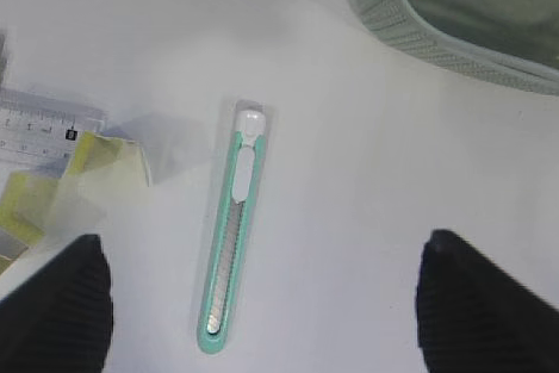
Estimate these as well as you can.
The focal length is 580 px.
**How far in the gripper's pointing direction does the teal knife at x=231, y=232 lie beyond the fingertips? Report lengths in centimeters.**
About 15.7 cm

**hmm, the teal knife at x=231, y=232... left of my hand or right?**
Left

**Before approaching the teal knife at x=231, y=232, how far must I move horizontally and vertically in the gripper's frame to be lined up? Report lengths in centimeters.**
Left 1.3 cm, then down 10.4 cm

